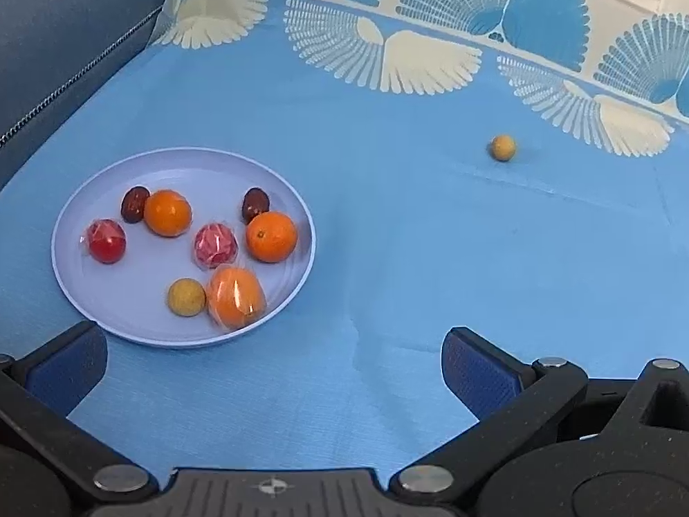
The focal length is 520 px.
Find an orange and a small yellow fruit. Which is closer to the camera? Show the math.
Orange: at (166, 210), depth ≈ 39.7 cm
Small yellow fruit: at (185, 294), depth ≈ 35.2 cm
Depths: 35.2 < 39.7
Answer: small yellow fruit
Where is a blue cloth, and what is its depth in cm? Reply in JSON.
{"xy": [584, 254], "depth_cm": 42.0}
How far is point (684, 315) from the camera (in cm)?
36.4
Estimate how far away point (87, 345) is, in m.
0.118
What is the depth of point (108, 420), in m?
0.298
